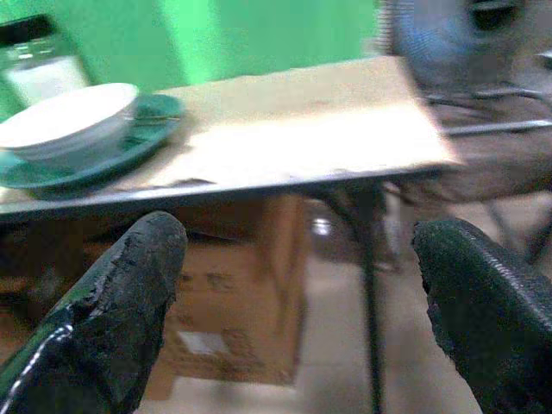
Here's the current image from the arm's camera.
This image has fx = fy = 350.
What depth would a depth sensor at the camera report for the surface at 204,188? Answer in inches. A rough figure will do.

Estimated at 13 inches.

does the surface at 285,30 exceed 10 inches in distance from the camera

Yes

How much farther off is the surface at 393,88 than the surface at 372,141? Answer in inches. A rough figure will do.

Estimated 4 inches.

